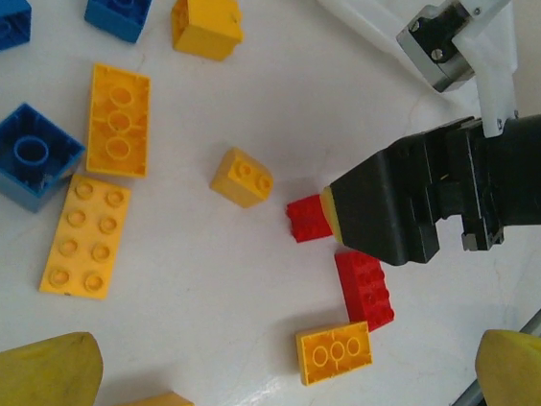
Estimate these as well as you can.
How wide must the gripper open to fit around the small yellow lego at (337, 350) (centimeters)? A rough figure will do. 3 cm.
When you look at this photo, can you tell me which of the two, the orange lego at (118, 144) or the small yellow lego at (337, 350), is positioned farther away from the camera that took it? The small yellow lego.
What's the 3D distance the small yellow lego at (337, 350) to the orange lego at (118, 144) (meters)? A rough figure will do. 0.20 m.
